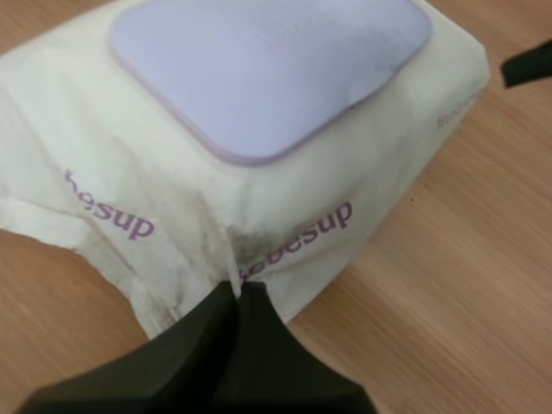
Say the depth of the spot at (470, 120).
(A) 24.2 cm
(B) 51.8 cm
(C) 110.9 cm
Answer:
(A) 24.2 cm
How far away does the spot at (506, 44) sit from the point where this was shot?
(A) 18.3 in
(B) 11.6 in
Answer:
(B) 11.6 in
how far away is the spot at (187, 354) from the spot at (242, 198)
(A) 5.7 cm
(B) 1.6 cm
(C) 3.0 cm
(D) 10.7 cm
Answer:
(A) 5.7 cm
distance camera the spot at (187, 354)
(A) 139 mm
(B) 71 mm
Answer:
(B) 71 mm
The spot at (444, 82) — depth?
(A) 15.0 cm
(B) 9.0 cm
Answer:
(A) 15.0 cm
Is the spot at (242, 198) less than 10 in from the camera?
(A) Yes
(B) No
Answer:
(A) Yes
